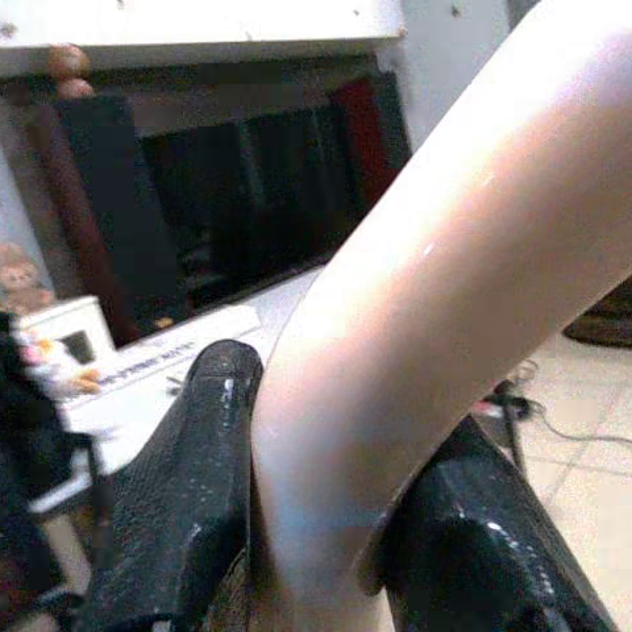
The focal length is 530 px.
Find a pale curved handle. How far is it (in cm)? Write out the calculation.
Position in the image: (432, 303)
Edges: (365, 223), (534, 350)
Apparent size = √((534 − 365)² + (350 − 223)²) = 211 px
Real size ≈ 2.4 cm
Distance from the camera = focal length × real size ÷ apparent size = 530 × 2.4 ÷ 211 = 6.0 cm
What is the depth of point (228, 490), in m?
0.055
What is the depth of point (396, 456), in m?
0.060
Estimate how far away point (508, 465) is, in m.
0.063
